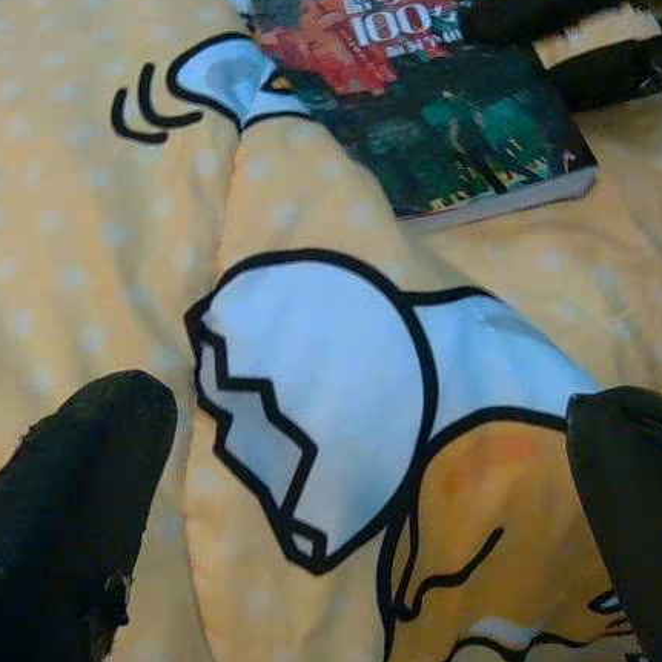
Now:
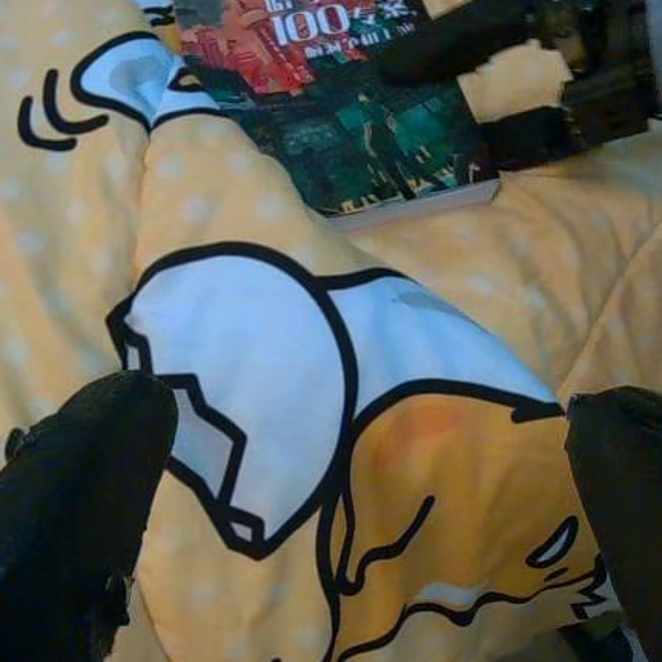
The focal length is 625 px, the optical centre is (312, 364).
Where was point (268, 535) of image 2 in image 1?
[329, 551]
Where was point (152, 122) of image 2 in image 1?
[244, 122]
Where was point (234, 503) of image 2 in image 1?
[297, 515]
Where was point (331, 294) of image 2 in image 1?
[416, 310]
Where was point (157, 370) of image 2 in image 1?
[231, 372]
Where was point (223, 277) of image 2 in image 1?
[307, 283]
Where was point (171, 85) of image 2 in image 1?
[263, 87]
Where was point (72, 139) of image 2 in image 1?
[165, 132]
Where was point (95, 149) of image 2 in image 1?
[187, 145]
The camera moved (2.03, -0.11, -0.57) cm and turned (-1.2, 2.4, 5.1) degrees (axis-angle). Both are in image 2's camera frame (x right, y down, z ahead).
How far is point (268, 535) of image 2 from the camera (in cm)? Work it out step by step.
Same point in image 1: (329, 551)
Lens distortion: small
Without the rotation = (329, 551) rotated by (1.2, -2.4, -5.1) degrees = (319, 536)
Shift in x = 319 - 268 = 51 px
Pixels from centre = 319 - 312 = 7 px
Depth = (focal length * move right - pixels from centre * move ahead) / shift = (625 * 2.03 - 7 * (-0.57)) / 51 = (1268.75 - (-3.99)) / 51 = 1272.74 / 51 = 25.0 cm
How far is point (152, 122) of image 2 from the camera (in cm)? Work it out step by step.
Same point in image 1: (244, 122)
Lens distortion: small
Without the rotation = (244, 122) rotated by (1.2, -2.4, -5.1) degrees = (195, 114)
Shift in x = 195 - 152 = 43 px
Pixels from centre = 195 - 312 = -117 px
Depth = (focal length * move right - pixels from centre * move ahead) / shift = (625 * 2.03 - (-117) * (-0.57)) / 43 = (1268.75 - 66.69) / 43 = 1202.06 / 43 = 28.0 cm
